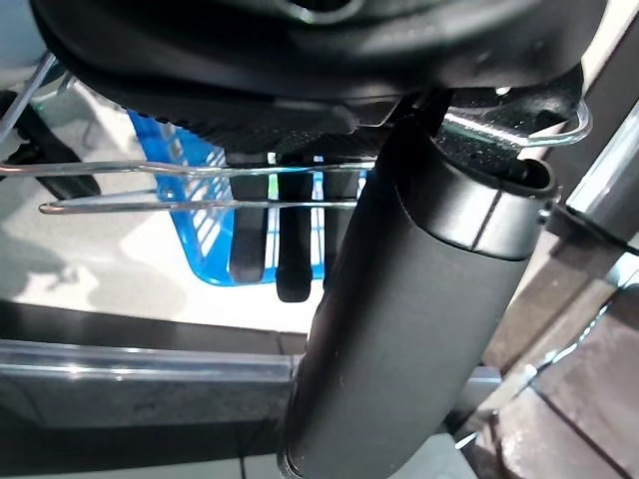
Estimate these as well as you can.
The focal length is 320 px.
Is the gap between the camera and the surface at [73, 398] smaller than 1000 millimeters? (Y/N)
Y

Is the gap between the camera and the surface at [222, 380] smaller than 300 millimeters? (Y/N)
N

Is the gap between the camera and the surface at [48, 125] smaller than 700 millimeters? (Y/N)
Y

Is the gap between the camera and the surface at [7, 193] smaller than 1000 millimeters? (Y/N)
Y

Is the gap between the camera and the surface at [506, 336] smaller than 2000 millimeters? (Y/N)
Y

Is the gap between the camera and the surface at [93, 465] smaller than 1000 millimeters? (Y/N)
Y

